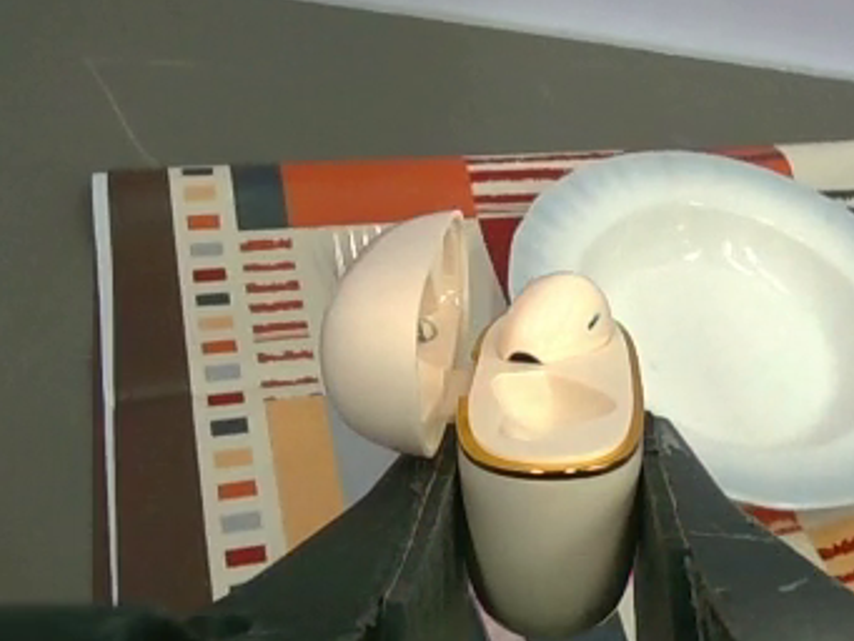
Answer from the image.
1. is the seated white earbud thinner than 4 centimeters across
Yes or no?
Yes
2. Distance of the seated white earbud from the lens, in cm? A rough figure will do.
14 centimeters
